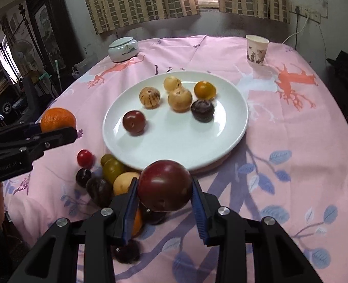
Query: What's the distance from my viewpoint to the white plate at (219, 138)? Reply in plain English.
Result: It's about 23.4 cm away.
Query: How much more remote from the camera is the spot at pixel (220, 112) than the dark red plum at (165, 186)? Reply in plain English.
Result: Around 16.8 cm deeper.
Query: So how far away from us is the spot at pixel (165, 276) in this picture? Reply in plain English.
Result: It's 13.0 cm away.
Query: From the camera, how far is the spot at pixel (50, 96)? Reply in plain English.
Result: The camera is 201.3 cm from the spot at pixel (50, 96).
Query: If you measured straight from the spot at pixel (50, 96) to the white plate at (219, 138) with a ruler, what would you get? Reply in plain English.
Result: About 292.8 cm.
Query: Give the depth of the spot at pixel (78, 122) relative to the camera. Reply in plain English.
Result: I'd say 34.2 cm.
Query: Under 30 cm from the camera, the spot at pixel (221, 186)? Write 1 for yes and 0 for no.
Result: 1
Query: What's the range from the camera to the spot at pixel (152, 187)? Reply in plain English.
Result: The depth is 10.4 cm.
